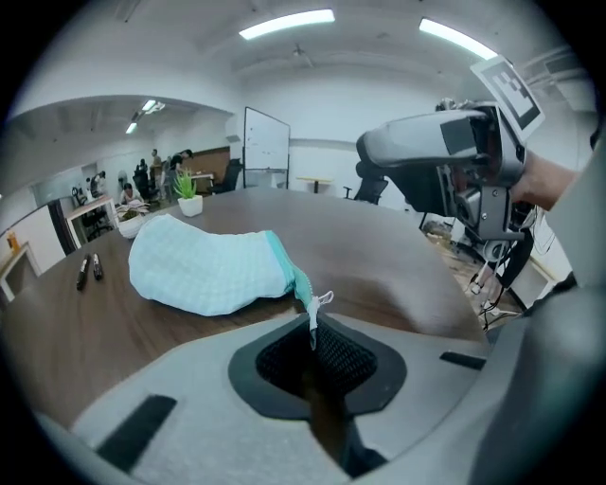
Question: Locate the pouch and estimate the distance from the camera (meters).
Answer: <204, 269>, 0.13 m

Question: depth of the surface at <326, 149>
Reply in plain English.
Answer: The surface at <326, 149> has a depth from the camera of 2.50 m.

